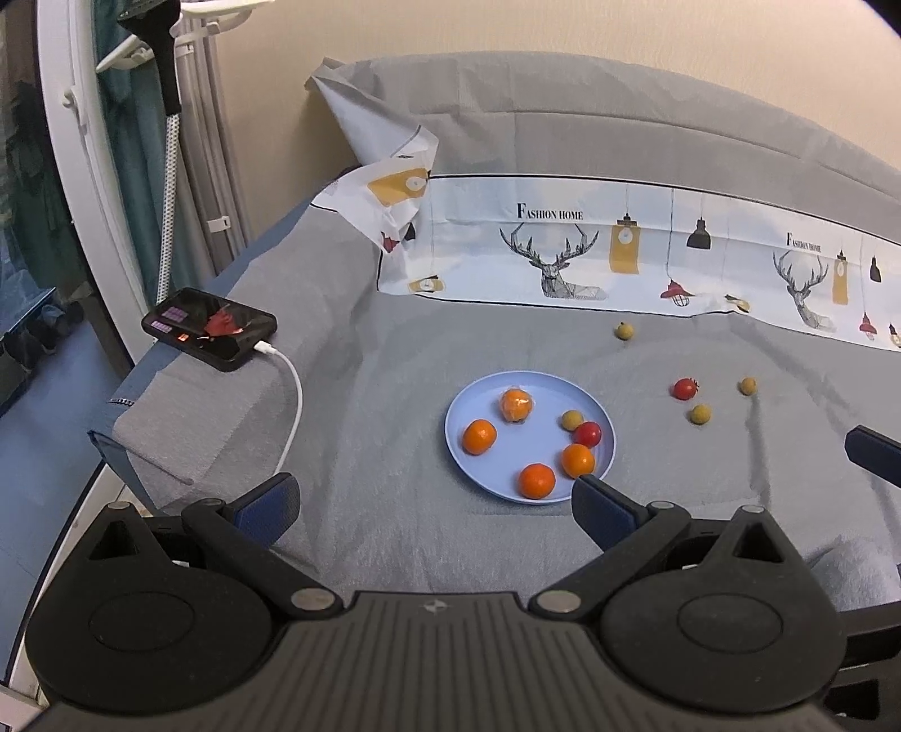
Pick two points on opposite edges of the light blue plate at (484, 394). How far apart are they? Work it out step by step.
True size ≈ 19.6 cm
Edges: (445, 417), (613, 459)
Size in the image = √((613 − 445)² + (459 − 417)²) = 173 px
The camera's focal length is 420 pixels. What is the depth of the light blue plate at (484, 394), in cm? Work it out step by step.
Distance from the camera = focal length × true size ÷ size in the image = 420 × 19.6 ÷ 173 = 47.6 cm
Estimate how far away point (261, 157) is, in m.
0.91
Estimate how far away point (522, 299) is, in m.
0.70
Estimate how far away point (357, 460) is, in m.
0.46
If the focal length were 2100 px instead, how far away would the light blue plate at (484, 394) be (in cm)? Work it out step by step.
Distance from the camera = focal length × true size ÷ size in the image = 2100 × 19.6 ÷ 173 = 237.9 cm
